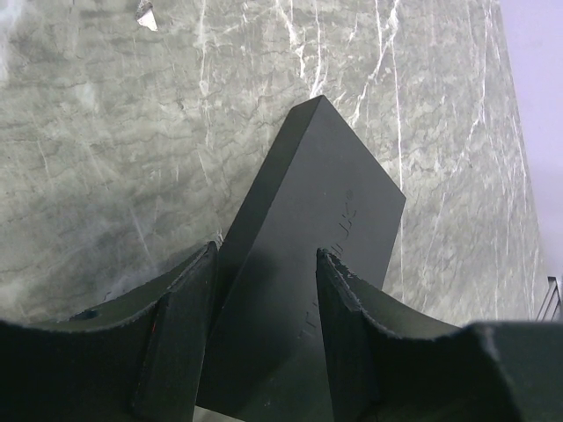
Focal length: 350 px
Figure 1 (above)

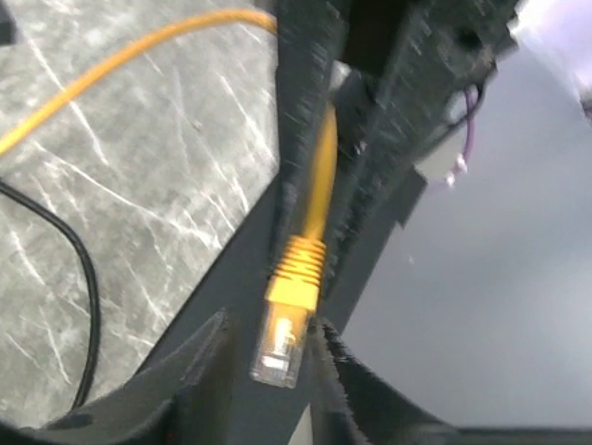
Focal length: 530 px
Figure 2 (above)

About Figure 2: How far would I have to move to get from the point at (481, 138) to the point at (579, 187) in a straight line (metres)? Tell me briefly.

The distance is about 0.164 metres.

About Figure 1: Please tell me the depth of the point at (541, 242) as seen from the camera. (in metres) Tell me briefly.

0.584 metres or so.

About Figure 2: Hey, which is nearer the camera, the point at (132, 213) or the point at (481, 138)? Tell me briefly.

Closer: the point at (132, 213)

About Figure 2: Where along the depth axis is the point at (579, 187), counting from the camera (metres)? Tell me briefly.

About 0.651 metres.

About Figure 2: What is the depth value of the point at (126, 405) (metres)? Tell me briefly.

Estimated at 0.080 metres.

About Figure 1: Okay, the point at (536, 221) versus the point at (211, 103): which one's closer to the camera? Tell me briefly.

The point at (211, 103) is the nearer one.

